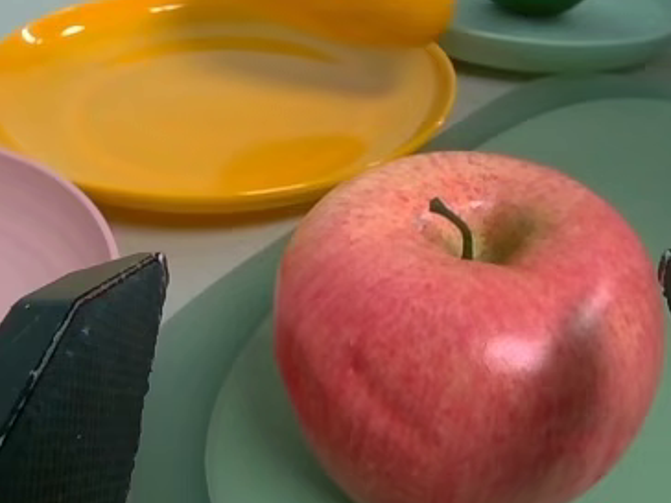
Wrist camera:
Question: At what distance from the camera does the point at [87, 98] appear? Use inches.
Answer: 12.0 inches

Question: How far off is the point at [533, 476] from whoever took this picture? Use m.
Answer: 0.121 meters

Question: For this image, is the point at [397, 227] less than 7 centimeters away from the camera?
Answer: nope

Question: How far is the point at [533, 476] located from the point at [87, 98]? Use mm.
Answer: 251 millimeters

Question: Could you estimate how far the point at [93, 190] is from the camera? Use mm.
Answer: 230 millimeters

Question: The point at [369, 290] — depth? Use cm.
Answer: 12.3 centimeters

